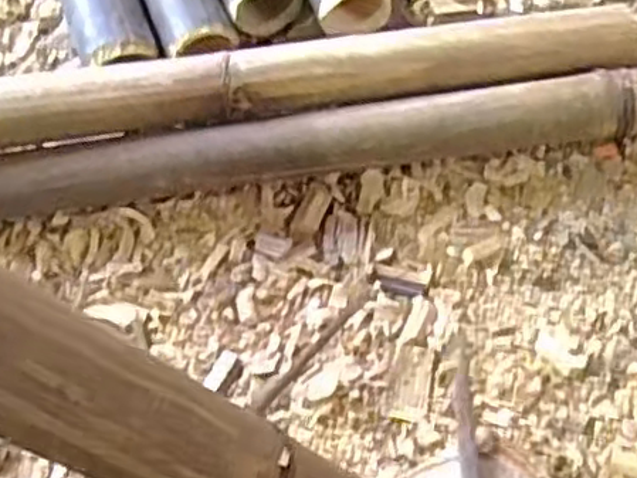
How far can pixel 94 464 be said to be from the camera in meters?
0.350

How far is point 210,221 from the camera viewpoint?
2.100 feet

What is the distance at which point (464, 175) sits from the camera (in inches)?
25.24

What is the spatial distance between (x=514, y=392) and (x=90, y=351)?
34.0cm

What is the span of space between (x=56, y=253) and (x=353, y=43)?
25.9cm

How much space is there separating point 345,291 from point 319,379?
63 mm

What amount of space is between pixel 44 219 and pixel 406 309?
26.8cm

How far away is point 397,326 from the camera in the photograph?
608 mm

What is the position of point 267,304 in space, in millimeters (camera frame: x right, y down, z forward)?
(-35, 44, 622)

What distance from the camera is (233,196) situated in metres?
0.647

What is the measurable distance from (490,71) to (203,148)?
0.213 metres

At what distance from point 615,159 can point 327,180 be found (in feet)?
0.720

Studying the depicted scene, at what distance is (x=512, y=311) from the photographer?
0.612m

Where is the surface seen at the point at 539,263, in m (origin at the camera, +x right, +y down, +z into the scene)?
(0.160, 0.017, 0.618)

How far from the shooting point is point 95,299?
24.41 inches

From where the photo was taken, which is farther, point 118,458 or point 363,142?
point 363,142

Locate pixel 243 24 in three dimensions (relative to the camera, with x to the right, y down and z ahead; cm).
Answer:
(-5.7, -16.4, 64.8)

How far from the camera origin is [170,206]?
2.100 ft

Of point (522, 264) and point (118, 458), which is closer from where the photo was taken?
point (118, 458)

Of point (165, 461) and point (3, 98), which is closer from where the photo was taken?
point (165, 461)

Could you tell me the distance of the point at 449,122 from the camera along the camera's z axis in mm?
590
